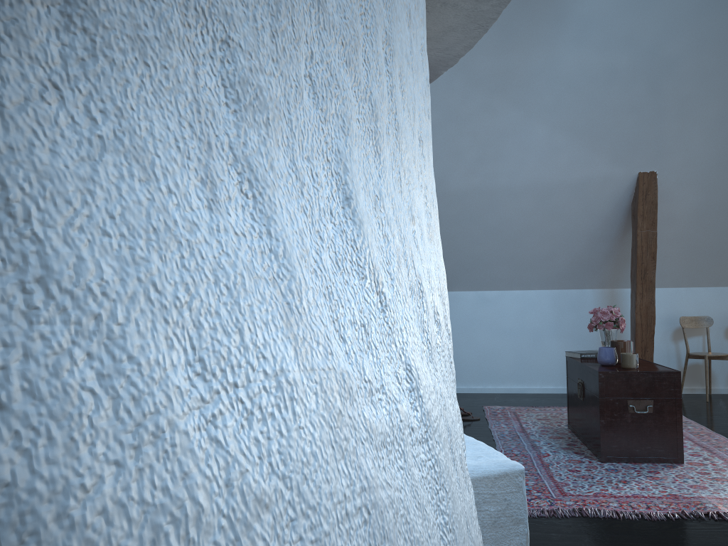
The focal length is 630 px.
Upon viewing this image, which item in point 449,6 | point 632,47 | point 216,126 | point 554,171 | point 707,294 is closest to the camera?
point 216,126

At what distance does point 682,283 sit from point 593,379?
2.68m

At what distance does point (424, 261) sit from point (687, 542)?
239cm

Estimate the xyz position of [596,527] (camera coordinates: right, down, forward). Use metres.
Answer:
(0.90, 0.99, 2.45)

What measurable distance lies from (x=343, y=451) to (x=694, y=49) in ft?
16.5

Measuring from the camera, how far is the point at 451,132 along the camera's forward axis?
16.2ft

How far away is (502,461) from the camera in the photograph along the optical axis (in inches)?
38.1

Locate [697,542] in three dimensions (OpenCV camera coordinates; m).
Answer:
(1.22, 0.98, 2.30)

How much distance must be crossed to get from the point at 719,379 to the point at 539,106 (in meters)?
3.00

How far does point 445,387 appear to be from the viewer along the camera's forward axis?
17.0 inches

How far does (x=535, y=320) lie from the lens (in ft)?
19.1

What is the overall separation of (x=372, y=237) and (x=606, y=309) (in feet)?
13.3

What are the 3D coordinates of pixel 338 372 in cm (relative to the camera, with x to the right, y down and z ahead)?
(-1, 4, 23)

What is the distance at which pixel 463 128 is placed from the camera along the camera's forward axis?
4.90 meters

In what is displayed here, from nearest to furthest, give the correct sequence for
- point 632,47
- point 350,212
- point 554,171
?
point 350,212
point 632,47
point 554,171

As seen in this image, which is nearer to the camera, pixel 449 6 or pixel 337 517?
pixel 337 517

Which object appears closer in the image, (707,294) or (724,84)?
(724,84)

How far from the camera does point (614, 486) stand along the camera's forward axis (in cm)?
296

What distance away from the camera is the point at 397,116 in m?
0.42

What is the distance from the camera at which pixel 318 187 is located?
27 centimetres

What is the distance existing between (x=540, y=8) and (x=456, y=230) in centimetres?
192

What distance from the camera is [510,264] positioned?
568 centimetres

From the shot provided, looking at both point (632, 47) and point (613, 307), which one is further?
point (632, 47)
